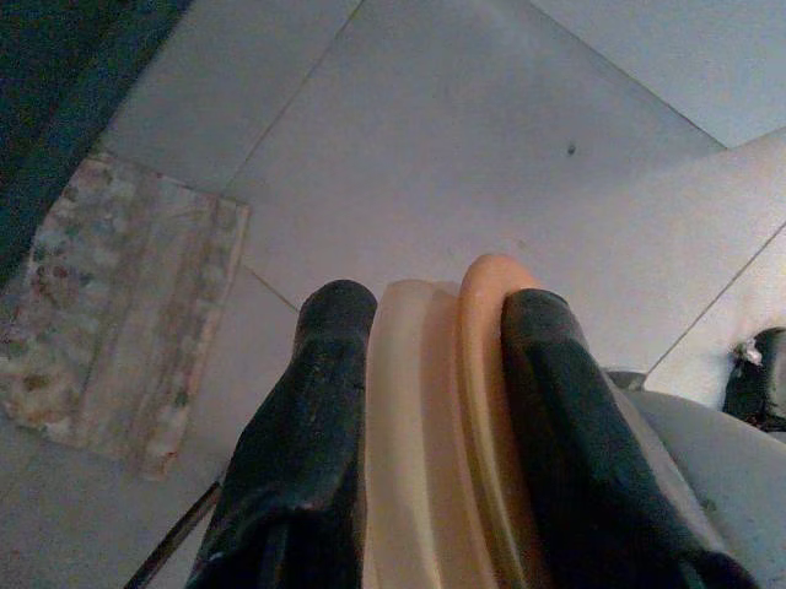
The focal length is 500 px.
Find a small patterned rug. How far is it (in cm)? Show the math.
Location: (112, 296)
Edge pixels: (63, 443), (161, 174)
Size in the image = sqrt((161 - 63)^2 + (443 - 174)^2) = 286 px
Actual size ≈ 42.4 cm
Distance = focal length * actual size / size in the image = 500 * 42.4 / 286 = 74.1 cm
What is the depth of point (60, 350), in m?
0.723
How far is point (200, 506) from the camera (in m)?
0.680
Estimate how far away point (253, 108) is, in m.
0.679
